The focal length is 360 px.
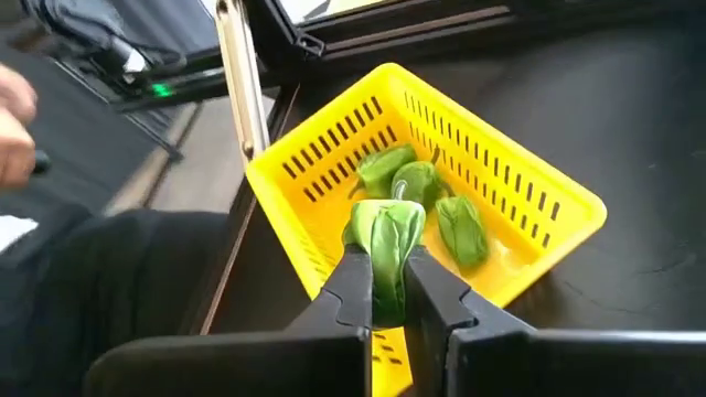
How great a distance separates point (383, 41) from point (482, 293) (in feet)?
0.728

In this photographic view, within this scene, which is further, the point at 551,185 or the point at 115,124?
the point at 115,124

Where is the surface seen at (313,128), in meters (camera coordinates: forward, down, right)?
(0.213, -0.042, -0.028)

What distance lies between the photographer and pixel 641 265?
162mm

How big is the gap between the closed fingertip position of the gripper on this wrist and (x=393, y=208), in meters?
0.016

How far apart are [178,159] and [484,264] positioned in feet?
6.887

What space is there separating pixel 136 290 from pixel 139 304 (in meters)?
0.017

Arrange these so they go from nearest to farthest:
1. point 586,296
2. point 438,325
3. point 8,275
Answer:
point 438,325, point 586,296, point 8,275

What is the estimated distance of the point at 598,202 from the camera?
12.7 centimetres

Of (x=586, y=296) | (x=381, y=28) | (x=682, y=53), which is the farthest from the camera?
(x=381, y=28)

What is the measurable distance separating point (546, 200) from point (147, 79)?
0.470 meters

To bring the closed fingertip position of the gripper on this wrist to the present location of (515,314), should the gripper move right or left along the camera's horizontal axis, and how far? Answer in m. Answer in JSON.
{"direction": "right", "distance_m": 0.064}

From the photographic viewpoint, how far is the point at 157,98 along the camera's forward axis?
0.433 metres

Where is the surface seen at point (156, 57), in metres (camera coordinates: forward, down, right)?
(0.440, -0.175, -0.253)

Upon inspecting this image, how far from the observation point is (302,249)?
0.568ft

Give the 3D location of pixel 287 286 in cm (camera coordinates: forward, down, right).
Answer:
(22.8, 5.5, -4.6)

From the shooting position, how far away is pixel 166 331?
0.371m

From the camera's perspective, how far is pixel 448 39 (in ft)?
0.899

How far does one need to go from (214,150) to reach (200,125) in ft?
1.064

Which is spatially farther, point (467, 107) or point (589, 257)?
point (467, 107)

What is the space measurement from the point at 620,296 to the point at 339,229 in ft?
0.492

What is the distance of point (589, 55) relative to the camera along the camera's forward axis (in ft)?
0.763

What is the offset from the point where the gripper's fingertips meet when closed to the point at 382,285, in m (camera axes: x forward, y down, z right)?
(-0.032, 0.000, -0.006)

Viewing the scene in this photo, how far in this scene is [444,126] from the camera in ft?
0.615

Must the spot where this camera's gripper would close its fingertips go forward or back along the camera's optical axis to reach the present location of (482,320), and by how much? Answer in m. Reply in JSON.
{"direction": "back", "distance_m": 0.047}

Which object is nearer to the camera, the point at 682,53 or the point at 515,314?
the point at 515,314

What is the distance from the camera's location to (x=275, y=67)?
340mm
